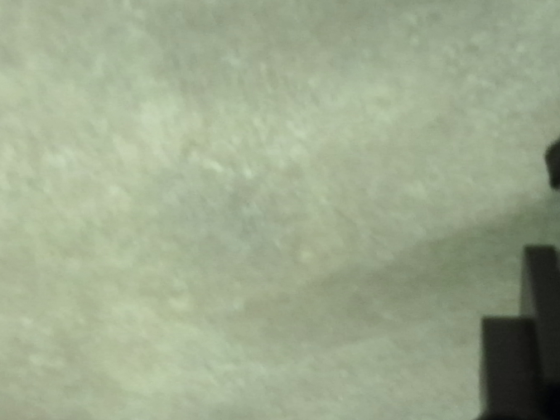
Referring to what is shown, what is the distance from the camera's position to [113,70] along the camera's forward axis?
0.492 feet

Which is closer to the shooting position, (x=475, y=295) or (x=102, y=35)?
(x=102, y=35)

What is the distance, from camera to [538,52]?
141 mm

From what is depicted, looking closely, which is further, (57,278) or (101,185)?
(57,278)

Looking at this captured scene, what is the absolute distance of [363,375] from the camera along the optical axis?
216mm

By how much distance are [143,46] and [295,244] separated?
53 mm

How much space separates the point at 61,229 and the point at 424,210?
69mm

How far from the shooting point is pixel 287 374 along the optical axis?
0.709 ft

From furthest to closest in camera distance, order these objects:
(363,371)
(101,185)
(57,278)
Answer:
1. (363,371)
2. (57,278)
3. (101,185)

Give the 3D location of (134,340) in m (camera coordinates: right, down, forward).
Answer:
(-0.032, 0.029, 0.207)

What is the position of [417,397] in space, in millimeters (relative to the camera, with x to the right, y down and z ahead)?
(35, 48, 222)

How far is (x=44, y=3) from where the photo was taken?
14.2 cm

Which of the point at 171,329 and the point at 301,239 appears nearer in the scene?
the point at 301,239

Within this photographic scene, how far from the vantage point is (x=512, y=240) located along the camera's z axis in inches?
6.90

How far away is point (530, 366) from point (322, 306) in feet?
0.251

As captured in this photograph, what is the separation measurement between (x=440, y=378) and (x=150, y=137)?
0.099 meters

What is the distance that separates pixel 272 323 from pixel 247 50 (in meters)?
0.075

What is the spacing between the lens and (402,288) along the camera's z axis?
7.44 inches

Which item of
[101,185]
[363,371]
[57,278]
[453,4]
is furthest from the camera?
[363,371]

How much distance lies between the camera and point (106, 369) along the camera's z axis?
0.713 feet

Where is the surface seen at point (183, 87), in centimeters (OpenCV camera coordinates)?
(-1.5, -2.0, 15.2)

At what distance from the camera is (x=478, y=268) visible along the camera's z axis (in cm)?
18.3

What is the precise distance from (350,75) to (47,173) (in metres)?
0.059
